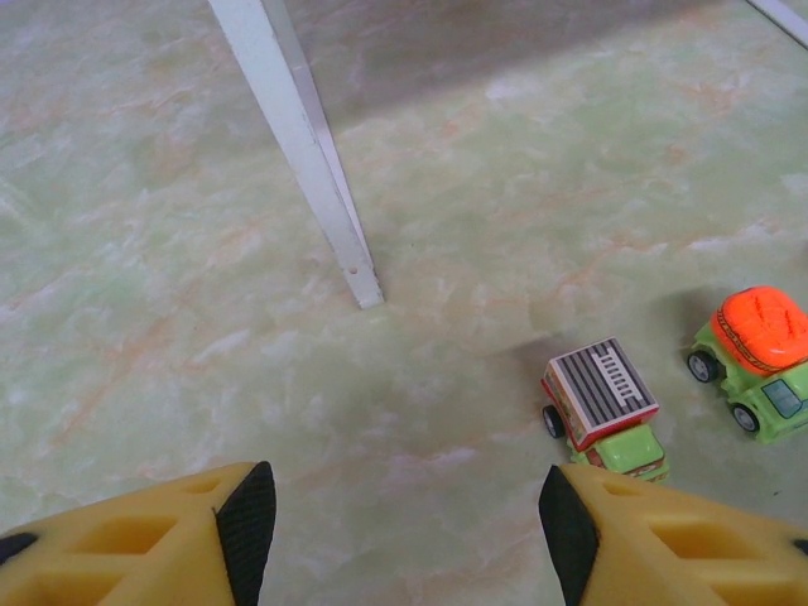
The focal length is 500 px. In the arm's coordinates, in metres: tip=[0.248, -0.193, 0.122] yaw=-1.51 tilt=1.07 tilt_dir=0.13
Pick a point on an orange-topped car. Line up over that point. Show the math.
Orange-topped car: pixel (753, 341)
Going straight down, the gripper lands at: (447, 531)
Error right in the picture ≈ 0.110 m
Error up in the picture ≈ 0.055 m
Picture right, in the arm's axes = (cos(yaw), sin(yaw)) = (cos(-1.51), sin(-1.51)) = (0.061, -0.998)
Picture up, in the arm's axes = (-sin(yaw), cos(yaw)) = (0.998, 0.061)
Move = error right * picture right + error up * picture up = 0.110 * (0.061, -0.998) + 0.055 * (0.998, 0.061) = (0.062, -0.106) m
Target = tip + move = (0.248, -0.193) + (0.062, -0.106) = (0.310, -0.299) m
Length of the move = sqrt(0.062^2 + (-0.106)^2) = 0.123 m
Lined up to begin with (within 0.02 m)? 0.123 >= 0.02, so no
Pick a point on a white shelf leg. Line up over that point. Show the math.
White shelf leg: pixel (259, 32)
Going straight down, the gripper lands at: (447, 531)
Error right in the picture ≈ -0.035 m
Error up in the picture ≈ 0.096 m
Picture right, in the arm's axes = (cos(yaw), sin(yaw)) = (cos(-1.51), sin(-1.51)) = (0.061, -0.998)
Picture up, in the arm's axes = (-sin(yaw), cos(yaw)) = (0.998, 0.061)
Move = error right * picture right + error up * picture up = -0.035 * (0.061, -0.998) + 0.096 * (0.998, 0.061) = (0.094, 0.041) m
Target = tip + move = (0.248, -0.193) + (0.094, 0.041) = (0.342, -0.152) m
Length of the move = sqrt(0.094^2 + 0.041^2) = 0.103 m
Lined up to begin with (within 0.02 m)? 0.103 >= 0.02, so no
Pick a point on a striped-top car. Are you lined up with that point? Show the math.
Striped-top car: pixel (601, 407)
Going straight down, the gripper lands at: (447, 531)
Error right in the picture ≈ 0.054 m
Error up in the picture ≈ 0.033 m
Picture right, in the arm's axes = (cos(yaw), sin(yaw)) = (cos(-1.51), sin(-1.51)) = (0.061, -0.998)
Picture up, in the arm's axes = (-sin(yaw), cos(yaw)) = (0.998, 0.061)
Move = error right * picture right + error up * picture up = 0.054 * (0.061, -0.998) + 0.033 * (0.998, 0.061) = (0.036, -0.052) m
Target = tip + move = (0.248, -0.193) + (0.036, -0.052) = (0.284, -0.245) m
Length of the move = sqrt(0.036^2 + (-0.052)^2) = 0.063 m
Lined up (within 0.02 m)? 0.063 >= 0.02, so no
